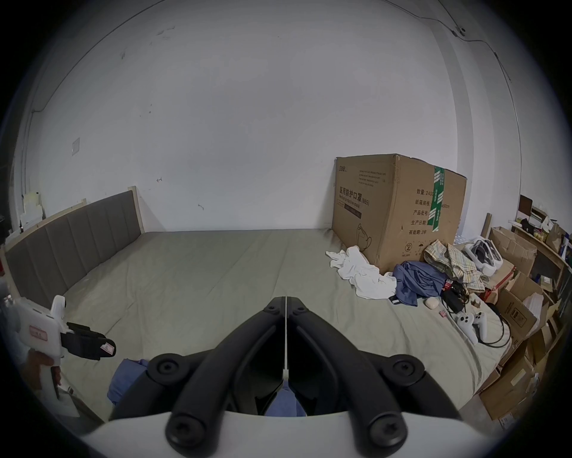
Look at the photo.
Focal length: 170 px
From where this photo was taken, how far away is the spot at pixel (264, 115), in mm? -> 914 mm
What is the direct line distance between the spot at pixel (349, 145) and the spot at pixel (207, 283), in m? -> 1.147 m
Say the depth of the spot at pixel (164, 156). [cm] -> 93.9 cm
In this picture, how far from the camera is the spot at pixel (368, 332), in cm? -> 39.0 cm
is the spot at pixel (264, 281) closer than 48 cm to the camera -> nope
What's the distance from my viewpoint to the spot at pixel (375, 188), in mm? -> 623 mm
